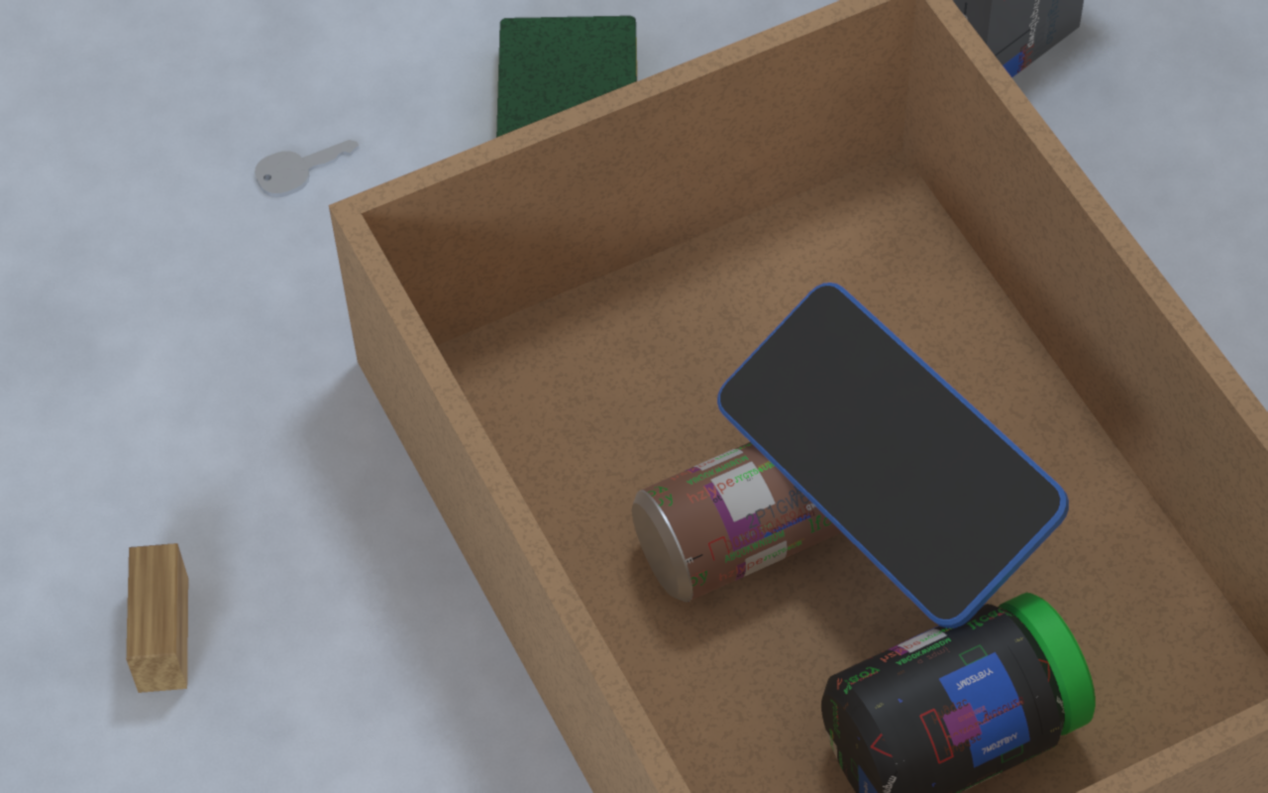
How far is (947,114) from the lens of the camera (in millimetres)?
1295

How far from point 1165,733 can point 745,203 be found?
1.086 feet

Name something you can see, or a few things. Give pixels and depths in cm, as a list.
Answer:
- jar [959,701]: 112.4 cm
- key [295,168]: 136.9 cm

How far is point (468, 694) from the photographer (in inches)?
47.50

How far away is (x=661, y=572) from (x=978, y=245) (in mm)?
239

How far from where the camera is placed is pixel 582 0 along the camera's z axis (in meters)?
1.43

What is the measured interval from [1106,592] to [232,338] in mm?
426

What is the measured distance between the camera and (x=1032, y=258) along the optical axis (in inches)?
49.98

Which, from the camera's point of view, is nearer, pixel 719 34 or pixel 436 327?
pixel 436 327

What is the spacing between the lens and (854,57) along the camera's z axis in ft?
4.22

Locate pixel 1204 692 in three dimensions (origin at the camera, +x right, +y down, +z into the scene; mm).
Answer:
(246, 128, 1196)

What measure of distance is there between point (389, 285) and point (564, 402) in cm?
13.7

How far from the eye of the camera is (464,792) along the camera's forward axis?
46.47 inches

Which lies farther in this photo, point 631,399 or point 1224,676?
point 631,399

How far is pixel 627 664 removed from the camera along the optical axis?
121.0 cm

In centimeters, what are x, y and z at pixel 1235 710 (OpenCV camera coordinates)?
(25.9, 13.5, 119.1)

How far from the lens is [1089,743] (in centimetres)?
118.3
